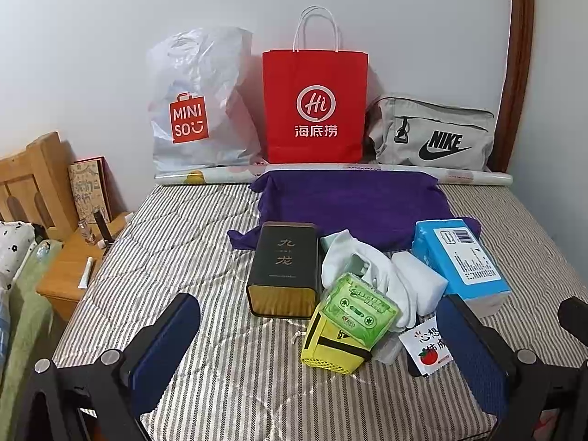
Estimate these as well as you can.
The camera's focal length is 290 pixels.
1. If the robot picked up the grey Nike bag at pixel (434, 138), would it need to carry it left or right to reach the red paper bag at pixel (315, 106)?
A) right B) left
B) left
2. Toward the small tomato sachet in the image: is the purple towel at pixel (351, 208) moved up or down?
A) down B) up
A) down
3. Pretend the robot grabs the dark tea tin at pixel (283, 268) and brings it to the white Miniso bag at pixel (194, 106). Does the gripper carry it left or right in the frame?
A) left B) right
A) left
4. Based on the image, is the dark tea tin at pixel (283, 268) less than 2 inches across?
A) Yes B) No
B) No
